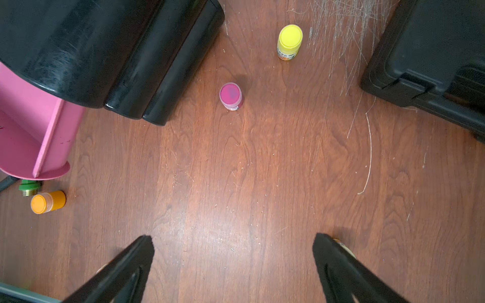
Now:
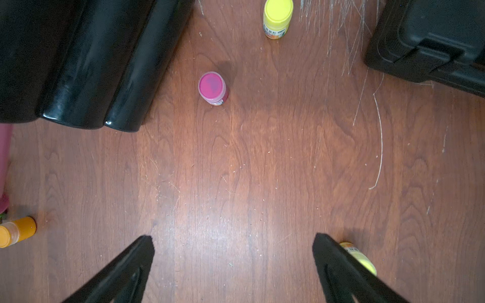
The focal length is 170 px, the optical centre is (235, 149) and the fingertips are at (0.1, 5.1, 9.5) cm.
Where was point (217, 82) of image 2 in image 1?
[235, 92]
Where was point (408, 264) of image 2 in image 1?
[388, 264]
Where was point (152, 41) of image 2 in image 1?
[186, 54]
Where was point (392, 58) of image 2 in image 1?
[380, 85]
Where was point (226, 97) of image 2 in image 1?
[241, 104]
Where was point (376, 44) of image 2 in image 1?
[368, 72]
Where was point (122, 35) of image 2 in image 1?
[167, 49]
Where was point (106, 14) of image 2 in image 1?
[160, 33]
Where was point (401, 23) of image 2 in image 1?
[387, 59]
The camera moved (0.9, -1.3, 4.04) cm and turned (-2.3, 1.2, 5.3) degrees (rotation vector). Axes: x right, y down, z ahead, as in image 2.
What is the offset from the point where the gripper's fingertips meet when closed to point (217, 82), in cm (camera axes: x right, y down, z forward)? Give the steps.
Match in image 1: (235, 92)
Lens distortion: small
Without the rotation = (235, 92) rotated by (2.3, -1.2, -5.3) degrees = (226, 85)
Parallax in x = 226 - 217 = 9 px, too small to triangulate
Depth by eye ~ 20.7 cm
Right of the camera ~ -2.2 cm
Down from the camera ~ -7.6 cm
From the fingertips = (right, down, depth) - fingertips = (-2.2, -7.6, 20.7) - (0.1, 5.1, 9.5) = (-2.3, -12.7, 11.2) cm
Between the fingers? no
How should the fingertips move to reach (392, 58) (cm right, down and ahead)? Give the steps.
Match in image 1: (380, 85)
Lens distortion: small
Without the rotation = (380, 85) rotated by (2.3, -1.2, -5.3) degrees = (370, 65)
Parallax in x = 370 - 392 = -22 px
Pixels from centre = 370 - 235 = 135 px
Depth = (focal length * move right - pixels from centre * move ahead) / parallax = (170 * 0.9 - 135 * 4.04) / (-22) = (153 - 545.4) / (-22) = -392.4 / (-22) = 17.8 cm
Right of the camera ~ 16.5 cm
Down from the camera ~ -8.9 cm
From the fingertips = (right, down, depth) - fingertips = (16.5, -8.9, 17.8) - (0.1, 5.1, 9.5) = (16.4, -14.0, 8.3) cm
Between the fingers? no
